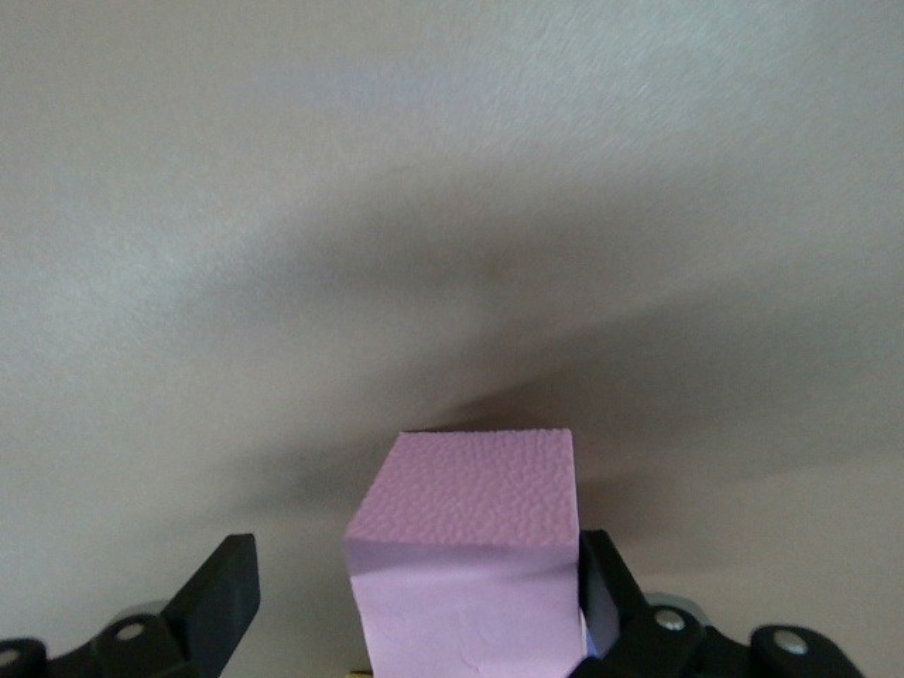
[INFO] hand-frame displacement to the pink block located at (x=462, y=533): right: 1.2 centimeters, up: 1.6 centimeters, back: 2.9 centimeters
